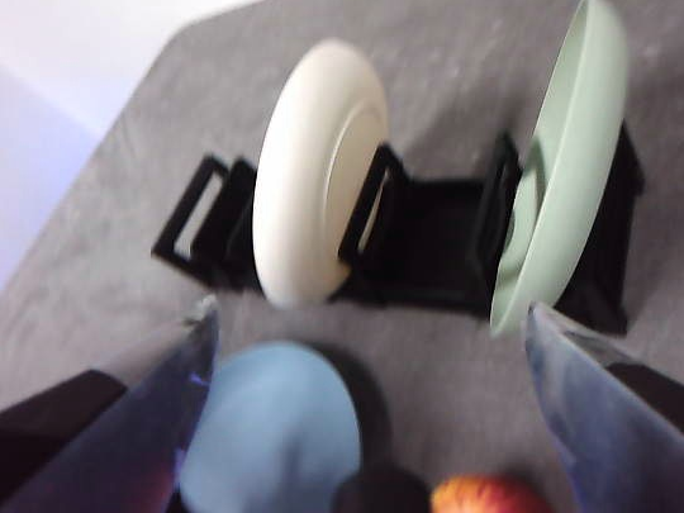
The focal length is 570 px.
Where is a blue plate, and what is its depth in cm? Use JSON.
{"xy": [276, 443], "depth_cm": 43.2}
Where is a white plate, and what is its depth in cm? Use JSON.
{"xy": [313, 177], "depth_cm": 34.6}
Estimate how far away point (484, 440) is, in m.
0.362
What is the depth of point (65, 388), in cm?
8.9
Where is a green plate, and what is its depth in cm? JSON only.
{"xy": [568, 160], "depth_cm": 23.6}
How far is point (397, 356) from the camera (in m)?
0.429
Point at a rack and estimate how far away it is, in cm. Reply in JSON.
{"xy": [428, 242], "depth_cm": 46.7}
